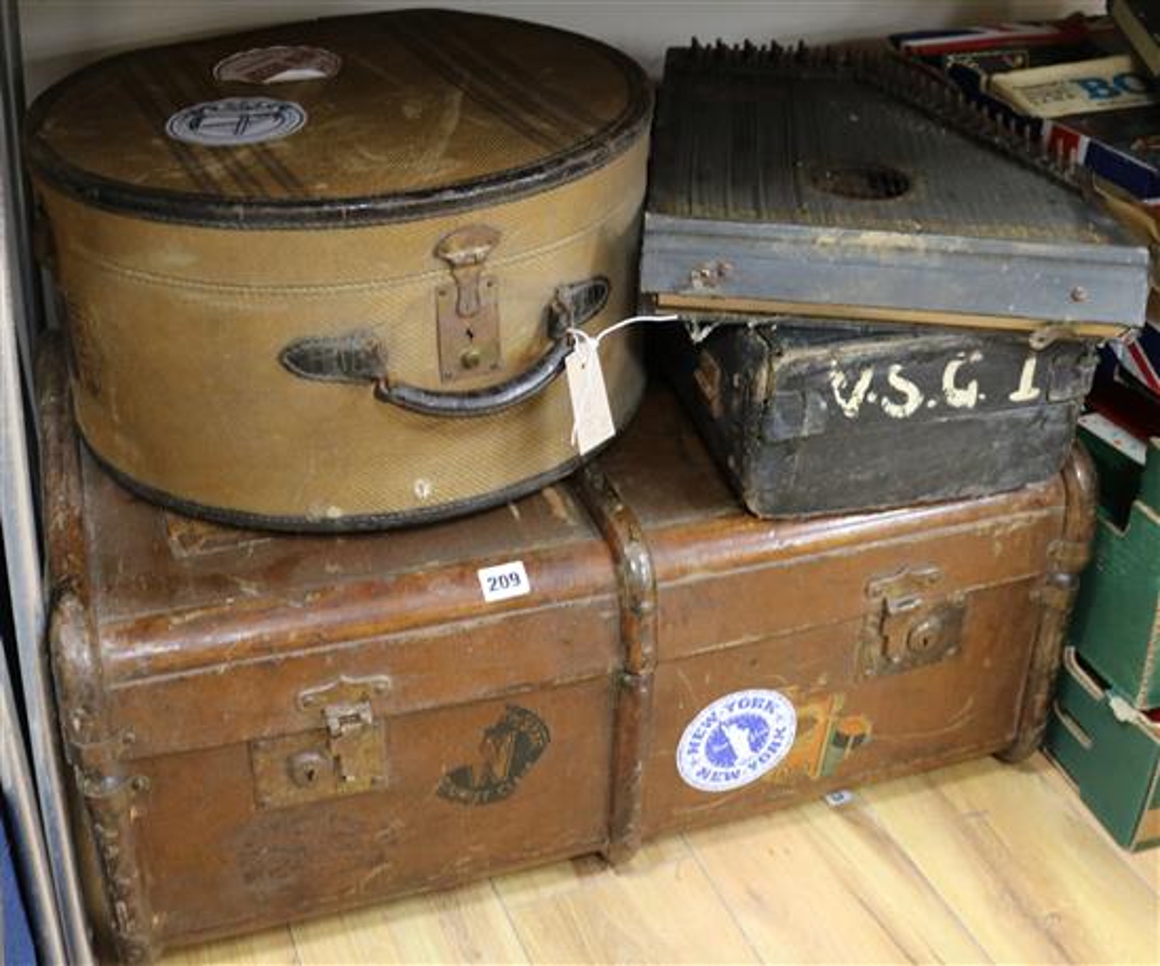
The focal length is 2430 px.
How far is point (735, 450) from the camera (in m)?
1.826
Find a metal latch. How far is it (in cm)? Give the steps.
Position in the image: (467, 304)
Edge pixels: (467, 376), (469, 226)
Span in pixels = sqrt((469 - 467)**2 + (376 - 226)**2) = 150 px
True span ~ 10.5 cm
Depth = focal length * true span / span in pixels = 2430 * 10.5 / 150 = 170.1 cm
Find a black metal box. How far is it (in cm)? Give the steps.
Position in the image: (878, 410)
Edge pixels: (688, 406), (1076, 414)
Span in pixels = sqrt((1076 - 688)**2 + (414 - 406)**2) = 388 px
True span ~ 28.9 cm
Depth = focal length * true span / span in pixels = 2430 * 28.9 / 388 = 181.0 cm
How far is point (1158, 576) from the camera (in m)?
1.908
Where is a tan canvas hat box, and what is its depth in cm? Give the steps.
Position in the image: (342, 260)
Edge pixels: (68, 306), (638, 209)
Span in pixels = sqrt((638 - 68)**2 + (306 - 209)**2) = 578 px
True span ~ 41.1 cm
Depth = focal length * true span / span in pixels = 2430 * 41.1 / 578 = 172.8 cm
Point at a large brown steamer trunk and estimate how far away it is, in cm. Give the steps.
Position in the image: (515, 694)
Edge pixels: (68, 737), (1064, 602)
Span in pixels = sqrt((1064 - 68)**2 + (737 - 602)**2) = 1005 px
True span ~ 74.9 cm
Depth = focal length * true span / span in pixels = 2430 * 74.9 / 1005 = 181.1 cm
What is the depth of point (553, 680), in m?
1.803
